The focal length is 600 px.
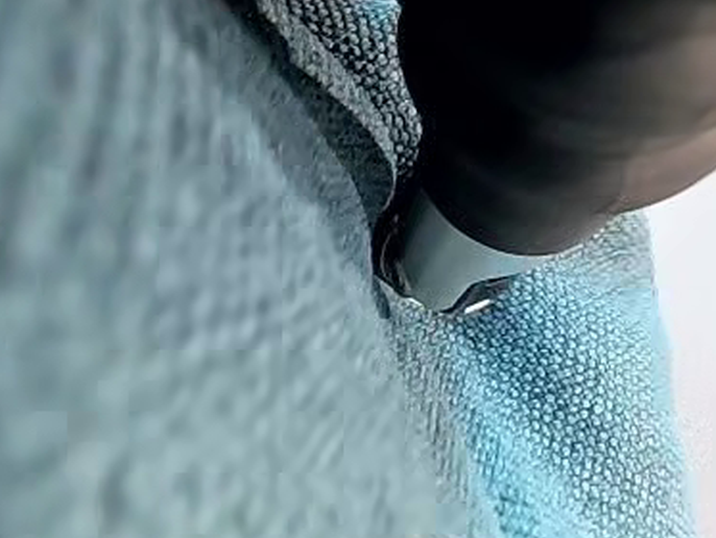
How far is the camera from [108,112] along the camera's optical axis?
0.049 metres

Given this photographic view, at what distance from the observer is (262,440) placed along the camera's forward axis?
6.4 cm

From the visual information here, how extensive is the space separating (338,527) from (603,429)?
0.201ft

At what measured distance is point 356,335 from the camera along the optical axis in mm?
86

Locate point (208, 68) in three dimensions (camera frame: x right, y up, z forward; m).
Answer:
(-0.016, 0.021, 0.060)

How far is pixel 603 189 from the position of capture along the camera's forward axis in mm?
68

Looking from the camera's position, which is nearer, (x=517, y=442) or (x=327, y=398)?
(x=327, y=398)

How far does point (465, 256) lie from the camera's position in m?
0.087

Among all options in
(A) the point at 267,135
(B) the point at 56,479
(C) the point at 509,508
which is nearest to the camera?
(B) the point at 56,479

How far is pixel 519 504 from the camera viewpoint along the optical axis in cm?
10.4

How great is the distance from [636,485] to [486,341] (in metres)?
0.037

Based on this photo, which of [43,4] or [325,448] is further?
[325,448]

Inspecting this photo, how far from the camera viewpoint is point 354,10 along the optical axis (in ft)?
0.321

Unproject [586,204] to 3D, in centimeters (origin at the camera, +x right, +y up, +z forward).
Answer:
(2.5, 0.7, 7.1)

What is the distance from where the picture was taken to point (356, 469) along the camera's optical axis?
79mm

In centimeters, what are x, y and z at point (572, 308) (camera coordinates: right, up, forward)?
(4.0, -0.7, 11.8)

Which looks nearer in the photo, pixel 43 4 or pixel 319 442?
pixel 43 4

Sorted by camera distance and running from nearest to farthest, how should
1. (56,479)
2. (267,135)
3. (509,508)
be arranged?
1. (56,479)
2. (267,135)
3. (509,508)

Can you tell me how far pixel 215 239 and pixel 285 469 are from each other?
0.087 feet

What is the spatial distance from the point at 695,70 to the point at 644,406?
0.083m

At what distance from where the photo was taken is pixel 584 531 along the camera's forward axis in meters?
0.108
